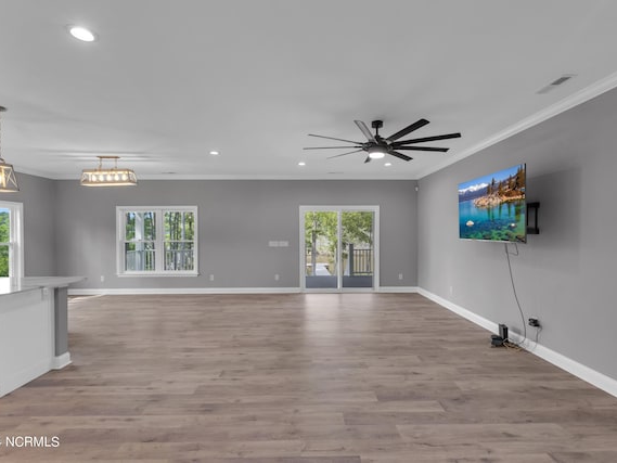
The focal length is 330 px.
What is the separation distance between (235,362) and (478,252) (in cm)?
380

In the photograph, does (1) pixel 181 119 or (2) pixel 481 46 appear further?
(1) pixel 181 119

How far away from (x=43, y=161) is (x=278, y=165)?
421 cm

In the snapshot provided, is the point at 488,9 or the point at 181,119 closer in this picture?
the point at 488,9

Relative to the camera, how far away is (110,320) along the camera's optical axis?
537 centimetres

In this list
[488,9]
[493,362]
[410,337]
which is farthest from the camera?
[410,337]

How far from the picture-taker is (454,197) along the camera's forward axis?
577 cm

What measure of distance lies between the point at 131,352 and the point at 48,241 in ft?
17.0

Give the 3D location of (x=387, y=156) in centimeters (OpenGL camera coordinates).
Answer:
(137, 129, -571)

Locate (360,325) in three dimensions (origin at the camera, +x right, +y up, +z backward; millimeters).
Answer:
(783, -1419, -4967)

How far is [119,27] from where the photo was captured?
210cm

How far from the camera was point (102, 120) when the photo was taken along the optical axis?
383cm

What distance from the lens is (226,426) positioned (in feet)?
7.90

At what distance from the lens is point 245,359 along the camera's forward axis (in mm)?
3680

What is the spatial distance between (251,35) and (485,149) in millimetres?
4015

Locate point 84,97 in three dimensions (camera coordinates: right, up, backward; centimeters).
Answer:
(-214, 128, -316)

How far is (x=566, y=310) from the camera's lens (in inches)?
132

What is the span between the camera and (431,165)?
6531mm

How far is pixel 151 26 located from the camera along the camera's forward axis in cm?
209

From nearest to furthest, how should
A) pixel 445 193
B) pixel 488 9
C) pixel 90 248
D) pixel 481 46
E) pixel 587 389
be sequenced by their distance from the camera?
1. pixel 488 9
2. pixel 481 46
3. pixel 587 389
4. pixel 445 193
5. pixel 90 248

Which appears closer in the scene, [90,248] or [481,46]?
[481,46]

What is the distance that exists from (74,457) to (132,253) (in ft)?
20.5

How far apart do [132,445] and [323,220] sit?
19.7 feet
